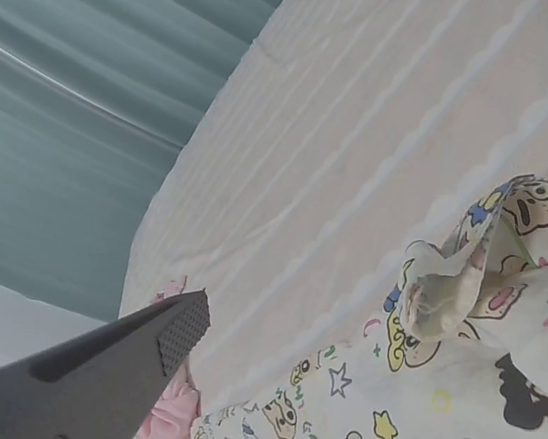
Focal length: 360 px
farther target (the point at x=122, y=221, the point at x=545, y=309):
the point at x=122, y=221
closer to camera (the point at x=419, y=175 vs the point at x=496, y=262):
the point at x=496, y=262
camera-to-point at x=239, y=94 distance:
920 millimeters
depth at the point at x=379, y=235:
278 millimeters
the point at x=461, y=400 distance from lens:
171 millimeters
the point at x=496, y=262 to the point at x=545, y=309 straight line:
40 millimeters
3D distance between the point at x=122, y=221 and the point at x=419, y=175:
1941 millimeters
